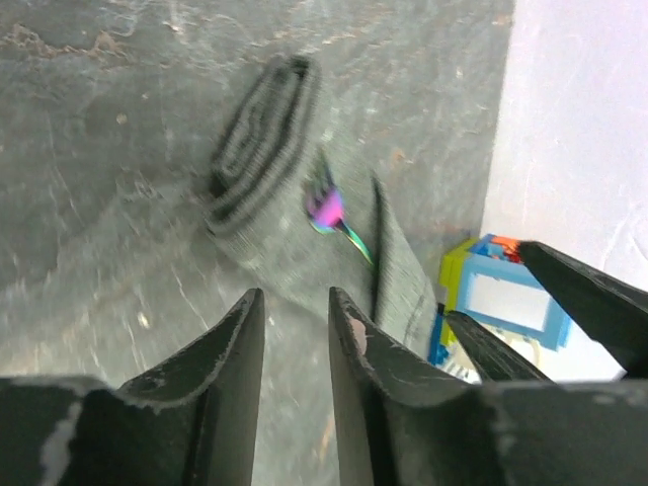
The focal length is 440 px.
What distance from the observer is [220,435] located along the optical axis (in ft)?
0.208

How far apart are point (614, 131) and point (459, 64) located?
0.754 feet

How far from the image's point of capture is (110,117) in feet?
0.448

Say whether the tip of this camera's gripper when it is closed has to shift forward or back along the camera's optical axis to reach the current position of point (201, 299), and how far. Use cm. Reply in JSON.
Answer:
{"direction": "forward", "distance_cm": 3.8}

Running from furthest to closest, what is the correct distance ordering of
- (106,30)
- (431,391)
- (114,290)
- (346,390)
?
(114,290)
(106,30)
(346,390)
(431,391)

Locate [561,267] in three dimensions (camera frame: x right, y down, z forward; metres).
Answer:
(0.094, 0.010, 0.178)

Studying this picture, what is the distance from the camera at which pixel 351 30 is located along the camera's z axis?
23.6 centimetres

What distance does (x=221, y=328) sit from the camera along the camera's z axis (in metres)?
0.104

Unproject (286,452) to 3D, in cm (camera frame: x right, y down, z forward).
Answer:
(-2.4, 13.1, 27.2)

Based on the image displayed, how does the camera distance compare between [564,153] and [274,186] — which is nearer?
[274,186]

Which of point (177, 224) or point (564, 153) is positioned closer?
point (177, 224)

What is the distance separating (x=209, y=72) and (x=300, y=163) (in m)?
0.049

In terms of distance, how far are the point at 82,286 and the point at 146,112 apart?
0.204ft

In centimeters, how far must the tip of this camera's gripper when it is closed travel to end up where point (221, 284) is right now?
5.8

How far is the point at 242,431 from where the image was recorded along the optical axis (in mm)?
86

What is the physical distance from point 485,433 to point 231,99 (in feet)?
0.554

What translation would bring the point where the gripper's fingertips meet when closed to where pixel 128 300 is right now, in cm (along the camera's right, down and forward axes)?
(-6.2, 0.2, 0.7)

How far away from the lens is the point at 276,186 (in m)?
0.165

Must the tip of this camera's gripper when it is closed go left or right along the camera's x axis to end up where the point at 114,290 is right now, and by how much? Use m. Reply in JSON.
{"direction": "left", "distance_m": 0.064}

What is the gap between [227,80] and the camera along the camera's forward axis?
0.568 ft

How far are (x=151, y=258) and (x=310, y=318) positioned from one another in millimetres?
124

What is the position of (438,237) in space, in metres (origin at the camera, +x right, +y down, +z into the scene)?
(0.109, -0.005, 0.426)

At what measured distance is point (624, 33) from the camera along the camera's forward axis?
0.461m

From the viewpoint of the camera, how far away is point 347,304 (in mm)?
123

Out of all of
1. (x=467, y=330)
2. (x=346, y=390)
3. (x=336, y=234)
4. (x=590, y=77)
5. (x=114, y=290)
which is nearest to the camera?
(x=346, y=390)

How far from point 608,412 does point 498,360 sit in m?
0.144
